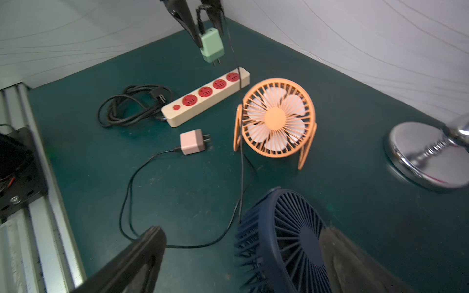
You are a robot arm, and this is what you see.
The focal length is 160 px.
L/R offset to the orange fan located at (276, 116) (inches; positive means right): 2.6
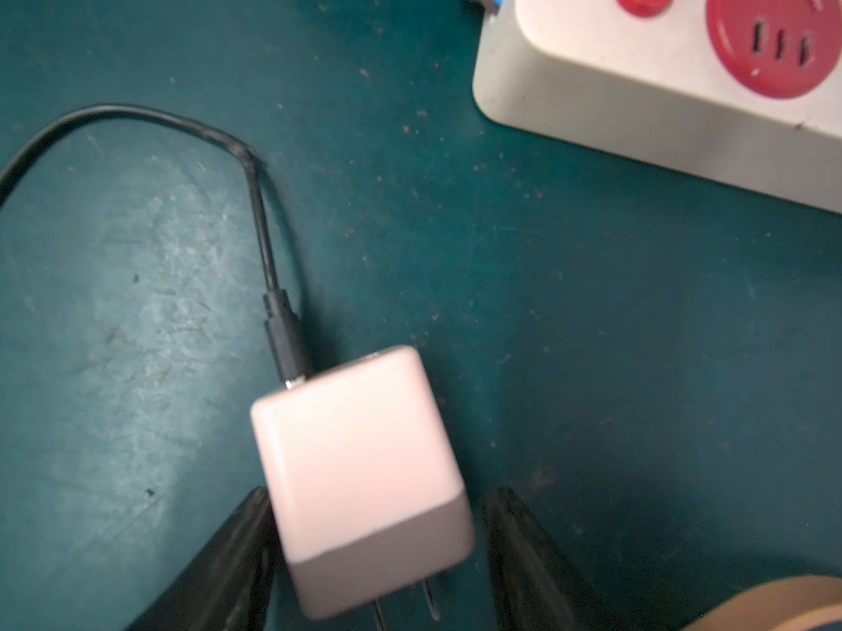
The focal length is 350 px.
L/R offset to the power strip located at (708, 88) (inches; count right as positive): 3.5
